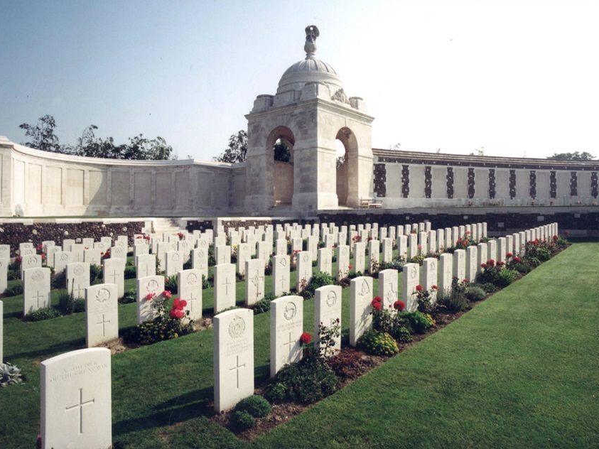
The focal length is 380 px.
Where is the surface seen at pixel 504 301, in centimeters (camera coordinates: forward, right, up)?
(798, 432, -162)

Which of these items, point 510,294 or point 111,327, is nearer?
point 111,327

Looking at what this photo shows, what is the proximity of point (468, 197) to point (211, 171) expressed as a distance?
23.4 m

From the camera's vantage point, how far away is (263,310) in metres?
7.88

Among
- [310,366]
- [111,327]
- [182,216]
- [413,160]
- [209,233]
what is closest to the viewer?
[310,366]

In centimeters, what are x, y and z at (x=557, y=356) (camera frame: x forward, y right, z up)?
(522, 356, -182)

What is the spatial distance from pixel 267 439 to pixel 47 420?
1.82 meters

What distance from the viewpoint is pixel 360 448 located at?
3441 millimetres

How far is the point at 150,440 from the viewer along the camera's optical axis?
3592mm

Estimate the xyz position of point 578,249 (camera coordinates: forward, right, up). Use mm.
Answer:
(15154, 11163, -1009)

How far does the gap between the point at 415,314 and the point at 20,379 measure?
19.3 ft

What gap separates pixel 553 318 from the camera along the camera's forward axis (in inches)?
266

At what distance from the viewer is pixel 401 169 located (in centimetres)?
3332

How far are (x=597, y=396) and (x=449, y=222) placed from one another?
60.5ft

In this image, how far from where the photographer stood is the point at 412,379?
15.5 ft

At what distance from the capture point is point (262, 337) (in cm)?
625

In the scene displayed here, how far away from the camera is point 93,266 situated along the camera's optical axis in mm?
11260

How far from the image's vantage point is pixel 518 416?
3.86 metres

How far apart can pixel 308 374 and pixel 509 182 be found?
3760cm

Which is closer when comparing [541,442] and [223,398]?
[541,442]

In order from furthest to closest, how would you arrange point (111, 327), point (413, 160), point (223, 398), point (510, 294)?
point (413, 160), point (510, 294), point (111, 327), point (223, 398)

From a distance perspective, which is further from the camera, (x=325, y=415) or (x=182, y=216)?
(x=182, y=216)

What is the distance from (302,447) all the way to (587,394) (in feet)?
10.7
